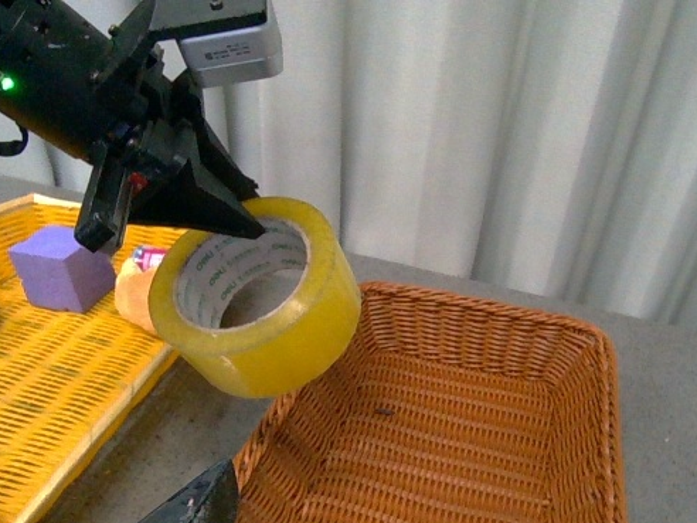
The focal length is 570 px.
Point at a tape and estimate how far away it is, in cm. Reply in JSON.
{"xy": [269, 355], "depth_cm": 28.4}
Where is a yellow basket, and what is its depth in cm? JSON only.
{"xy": [53, 381], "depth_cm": 46.6}
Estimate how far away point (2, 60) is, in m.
0.22
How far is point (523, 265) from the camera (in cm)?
67.4
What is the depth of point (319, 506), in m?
0.39
